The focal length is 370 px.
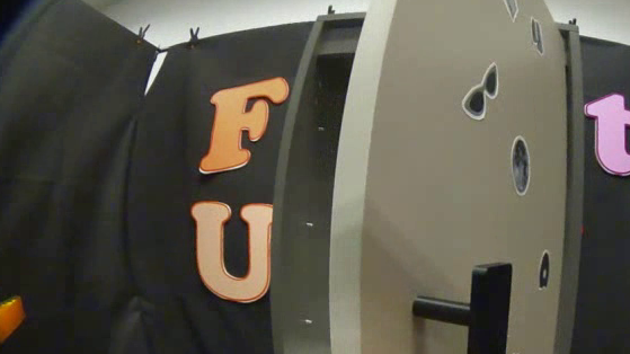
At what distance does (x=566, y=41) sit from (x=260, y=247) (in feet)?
3.151

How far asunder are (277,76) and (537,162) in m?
1.073

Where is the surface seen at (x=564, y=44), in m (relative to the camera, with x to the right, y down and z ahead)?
(0.333, -0.246, 0.414)

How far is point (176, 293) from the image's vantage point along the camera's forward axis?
1.015 meters

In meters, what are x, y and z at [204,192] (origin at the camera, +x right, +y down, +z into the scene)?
(-0.382, 0.041, 1.197)

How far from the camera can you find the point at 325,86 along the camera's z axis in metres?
0.611

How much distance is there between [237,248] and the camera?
110.2 centimetres

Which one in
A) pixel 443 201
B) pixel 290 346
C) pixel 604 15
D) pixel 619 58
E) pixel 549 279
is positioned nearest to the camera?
pixel 443 201

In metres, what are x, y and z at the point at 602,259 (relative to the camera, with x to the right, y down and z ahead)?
(0.768, 0.243, 0.725)

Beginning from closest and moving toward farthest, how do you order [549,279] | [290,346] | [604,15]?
1. [549,279]
2. [290,346]
3. [604,15]

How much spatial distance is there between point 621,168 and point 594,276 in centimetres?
38.9

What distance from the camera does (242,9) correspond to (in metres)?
1.672

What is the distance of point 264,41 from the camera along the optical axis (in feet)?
4.252

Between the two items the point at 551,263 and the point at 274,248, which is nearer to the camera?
the point at 551,263

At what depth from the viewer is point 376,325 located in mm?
122

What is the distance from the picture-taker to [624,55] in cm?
86.8

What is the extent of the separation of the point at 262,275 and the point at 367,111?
100.4 cm

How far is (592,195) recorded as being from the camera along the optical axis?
781mm

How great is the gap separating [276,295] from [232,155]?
797 millimetres

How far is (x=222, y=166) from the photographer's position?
1195mm

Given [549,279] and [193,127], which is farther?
[193,127]

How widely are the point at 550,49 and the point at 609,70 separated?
87.1cm

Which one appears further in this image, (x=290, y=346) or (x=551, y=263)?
(x=290, y=346)
